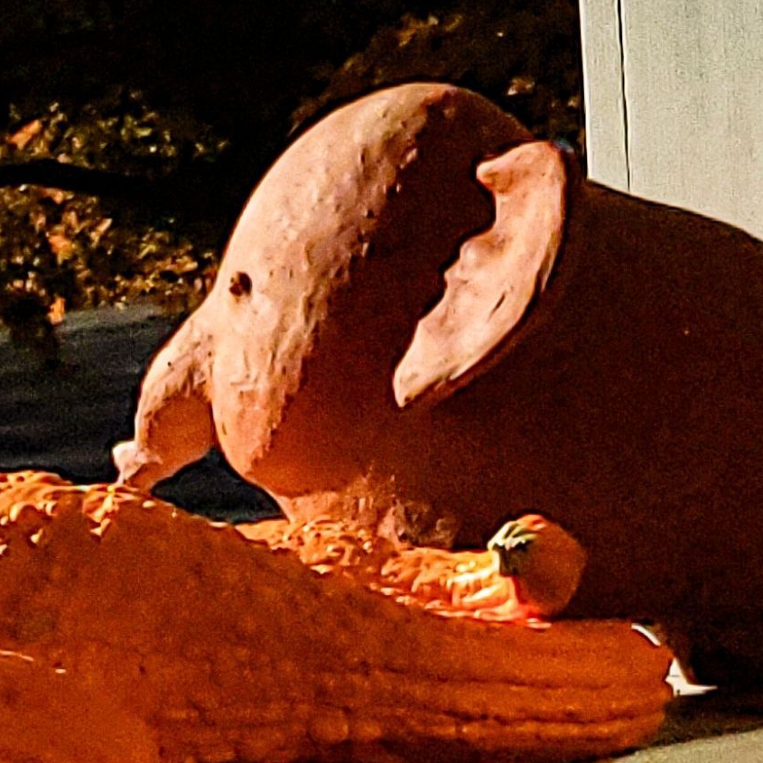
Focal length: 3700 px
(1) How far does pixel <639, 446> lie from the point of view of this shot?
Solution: It's about 1111 mm away.
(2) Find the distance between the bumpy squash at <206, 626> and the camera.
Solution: Maybe 1034 mm.
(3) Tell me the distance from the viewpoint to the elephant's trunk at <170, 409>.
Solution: Somewhere near 1178 mm.
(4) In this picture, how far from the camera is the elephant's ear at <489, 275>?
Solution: The depth is 1088 mm.
